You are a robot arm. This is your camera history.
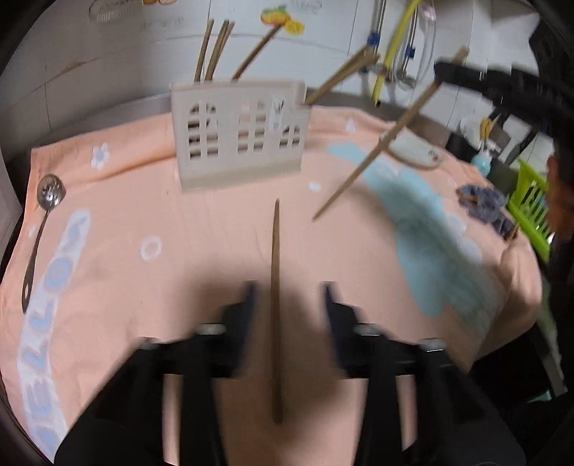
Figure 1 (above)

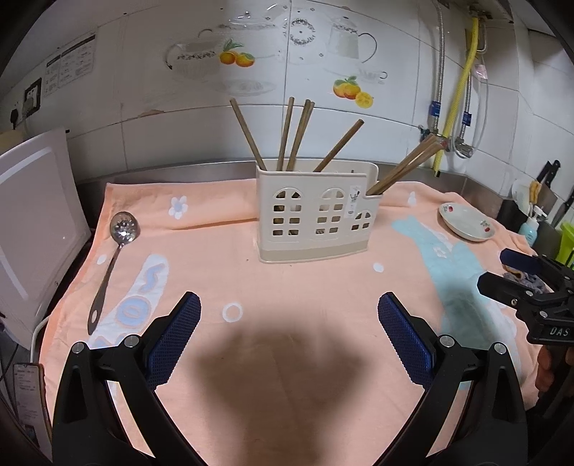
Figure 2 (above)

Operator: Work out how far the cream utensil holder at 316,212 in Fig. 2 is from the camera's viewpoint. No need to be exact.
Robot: Around 30 centimetres.
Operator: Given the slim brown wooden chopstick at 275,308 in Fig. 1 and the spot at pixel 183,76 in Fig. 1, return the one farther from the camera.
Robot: That would be the spot at pixel 183,76 in Fig. 1.
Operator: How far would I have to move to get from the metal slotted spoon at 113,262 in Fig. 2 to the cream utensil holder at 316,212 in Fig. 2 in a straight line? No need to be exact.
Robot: Straight line: 35 centimetres.
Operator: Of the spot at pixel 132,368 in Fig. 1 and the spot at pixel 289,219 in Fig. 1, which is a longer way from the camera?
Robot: The spot at pixel 289,219 in Fig. 1, by depth.
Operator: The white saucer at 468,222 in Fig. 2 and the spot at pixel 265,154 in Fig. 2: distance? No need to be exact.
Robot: approx 57 centimetres
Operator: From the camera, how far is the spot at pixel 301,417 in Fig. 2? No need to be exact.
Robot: It's roughly 15 centimetres from the lens.
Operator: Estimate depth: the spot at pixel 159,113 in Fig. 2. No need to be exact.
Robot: About 32 centimetres from the camera.
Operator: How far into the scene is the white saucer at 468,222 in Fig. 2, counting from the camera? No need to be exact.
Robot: 47 centimetres, roughly.
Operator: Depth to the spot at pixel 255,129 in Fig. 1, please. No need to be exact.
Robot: It's roughly 26 centimetres from the lens.
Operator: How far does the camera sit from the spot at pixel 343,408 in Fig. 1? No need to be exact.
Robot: Its depth is about 12 centimetres.
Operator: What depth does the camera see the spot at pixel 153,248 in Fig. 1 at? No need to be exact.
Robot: Close to 20 centimetres.
